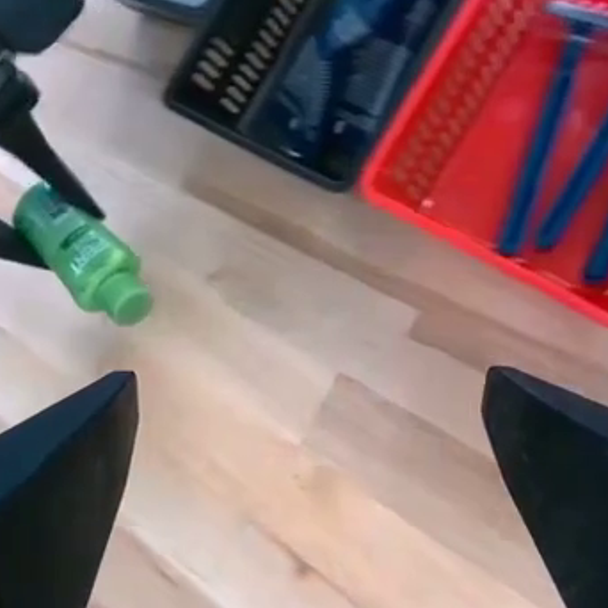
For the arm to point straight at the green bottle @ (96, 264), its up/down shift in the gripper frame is 26 mm down.
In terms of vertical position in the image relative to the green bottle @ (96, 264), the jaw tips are further down.
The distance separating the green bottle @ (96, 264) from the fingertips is 202 mm.
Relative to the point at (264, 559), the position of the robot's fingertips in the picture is higher.
